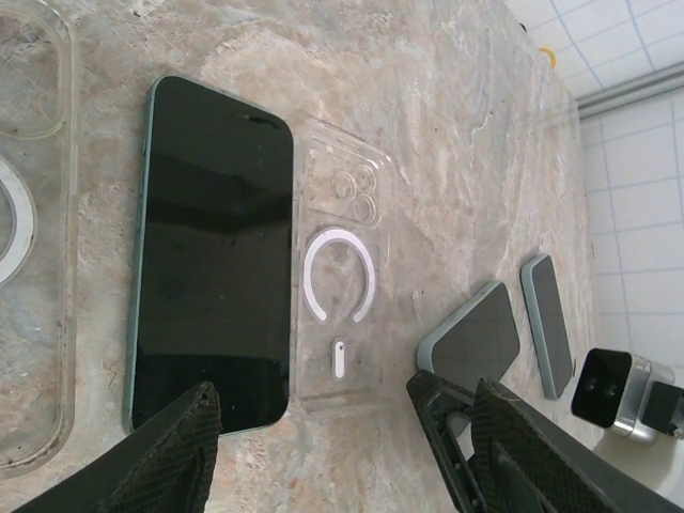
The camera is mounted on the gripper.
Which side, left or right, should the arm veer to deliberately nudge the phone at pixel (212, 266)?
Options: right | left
left
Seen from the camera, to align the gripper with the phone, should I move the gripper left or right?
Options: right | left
left
